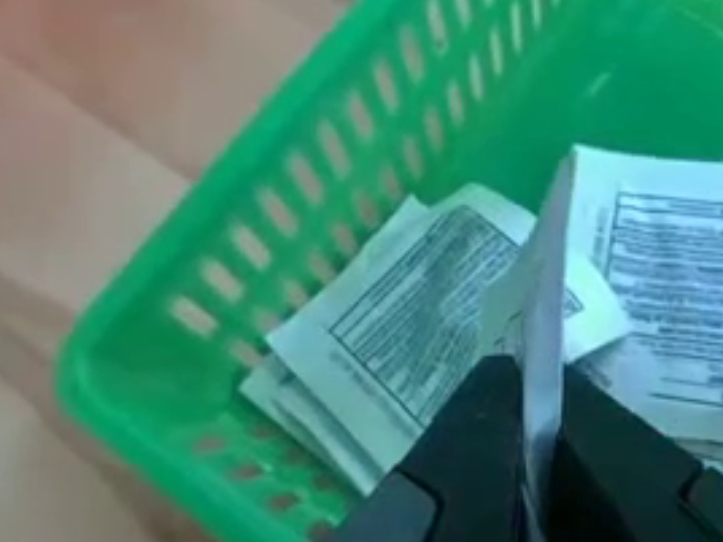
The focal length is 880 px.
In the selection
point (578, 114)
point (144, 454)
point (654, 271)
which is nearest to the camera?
point (144, 454)

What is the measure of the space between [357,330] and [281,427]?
22 mm

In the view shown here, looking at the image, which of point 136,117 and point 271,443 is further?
point 136,117

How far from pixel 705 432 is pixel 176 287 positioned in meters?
0.09

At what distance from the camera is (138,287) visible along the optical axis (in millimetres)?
125

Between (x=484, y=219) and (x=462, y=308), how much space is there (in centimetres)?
1.7

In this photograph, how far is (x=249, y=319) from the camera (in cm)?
15.3

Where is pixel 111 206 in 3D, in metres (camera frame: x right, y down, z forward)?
(-0.052, -0.014, 0.191)

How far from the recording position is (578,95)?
184 mm

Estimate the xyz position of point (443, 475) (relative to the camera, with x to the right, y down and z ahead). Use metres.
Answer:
(0.007, 0.017, 0.074)

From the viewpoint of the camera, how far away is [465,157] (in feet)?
0.59

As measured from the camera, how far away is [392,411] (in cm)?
15.6

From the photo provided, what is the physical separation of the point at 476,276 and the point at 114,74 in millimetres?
96

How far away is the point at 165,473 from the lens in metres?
0.12

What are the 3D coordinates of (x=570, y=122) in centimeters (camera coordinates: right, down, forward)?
(4.5, -3.1, 18.3)

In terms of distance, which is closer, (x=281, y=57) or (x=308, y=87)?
(x=308, y=87)

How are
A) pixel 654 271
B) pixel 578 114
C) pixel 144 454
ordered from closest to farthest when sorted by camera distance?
pixel 144 454 < pixel 654 271 < pixel 578 114

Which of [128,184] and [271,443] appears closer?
[271,443]

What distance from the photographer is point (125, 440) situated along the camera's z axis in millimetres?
120

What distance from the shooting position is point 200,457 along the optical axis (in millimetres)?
124

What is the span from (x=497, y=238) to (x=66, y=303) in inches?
3.52

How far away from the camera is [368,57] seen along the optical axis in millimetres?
136

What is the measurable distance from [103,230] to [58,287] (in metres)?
0.01
